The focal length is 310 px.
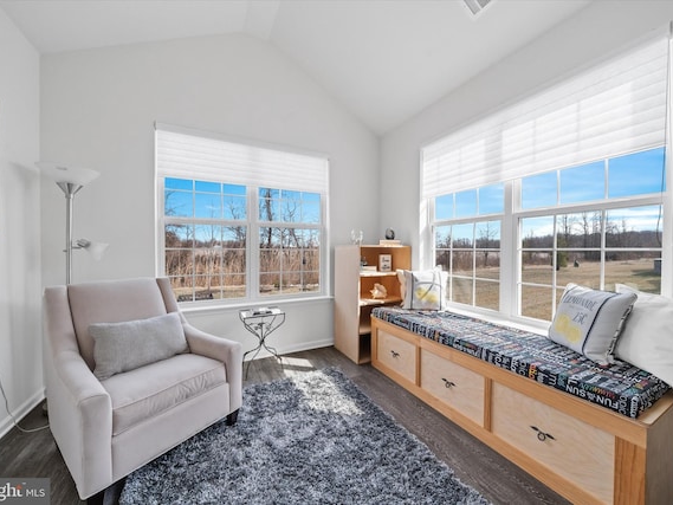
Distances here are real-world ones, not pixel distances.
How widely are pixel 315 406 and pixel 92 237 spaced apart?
2219 mm

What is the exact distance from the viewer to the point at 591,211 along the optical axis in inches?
77.2

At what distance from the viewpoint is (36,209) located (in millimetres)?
2361

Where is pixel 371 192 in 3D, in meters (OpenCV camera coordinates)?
(0.45, -0.75, 3.80)

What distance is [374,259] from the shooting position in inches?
142

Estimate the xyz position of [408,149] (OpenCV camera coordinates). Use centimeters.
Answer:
(81, -114, 338)

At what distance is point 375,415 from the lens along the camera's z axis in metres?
2.09

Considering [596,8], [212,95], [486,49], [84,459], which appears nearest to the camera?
[84,459]

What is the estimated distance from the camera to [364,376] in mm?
2743

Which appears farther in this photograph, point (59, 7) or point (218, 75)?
point (218, 75)

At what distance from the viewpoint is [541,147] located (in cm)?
214

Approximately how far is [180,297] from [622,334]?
3279mm

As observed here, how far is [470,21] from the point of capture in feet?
7.16

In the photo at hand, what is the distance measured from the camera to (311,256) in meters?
3.54

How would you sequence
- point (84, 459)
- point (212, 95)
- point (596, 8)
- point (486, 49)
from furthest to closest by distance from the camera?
point (212, 95)
point (486, 49)
point (596, 8)
point (84, 459)

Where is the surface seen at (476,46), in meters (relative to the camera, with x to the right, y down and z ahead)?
(1.09, -1.60, 2.35)

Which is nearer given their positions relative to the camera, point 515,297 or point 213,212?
point 515,297

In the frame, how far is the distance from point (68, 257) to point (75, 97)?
1.29 meters

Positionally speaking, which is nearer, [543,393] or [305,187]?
[543,393]

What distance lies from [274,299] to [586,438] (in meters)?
2.67

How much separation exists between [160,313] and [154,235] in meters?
0.87

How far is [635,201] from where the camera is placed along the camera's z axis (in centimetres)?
173

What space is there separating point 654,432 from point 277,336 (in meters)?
2.82
